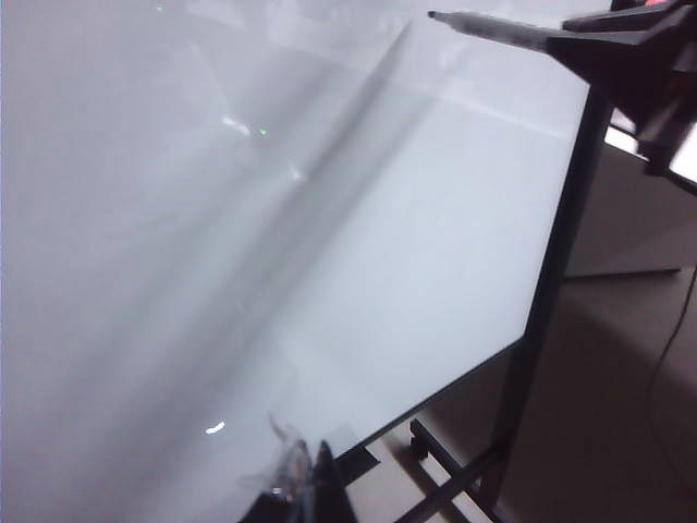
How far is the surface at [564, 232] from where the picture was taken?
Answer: Looking through the camera, the surface at [564, 232] is about 66.1 centimeters away.
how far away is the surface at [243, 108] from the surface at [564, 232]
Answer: The surface at [564, 232] and the surface at [243, 108] are 49.1 centimeters apart.
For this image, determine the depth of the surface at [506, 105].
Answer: The camera's distance to the surface at [506, 105] comes out to 47.7 centimeters.
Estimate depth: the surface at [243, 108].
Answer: Along the camera's viewing axis, the surface at [243, 108] is 32.0 centimeters out.
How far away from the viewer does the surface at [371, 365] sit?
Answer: The surface at [371, 365] appears at a camera distance of 56.6 centimeters.
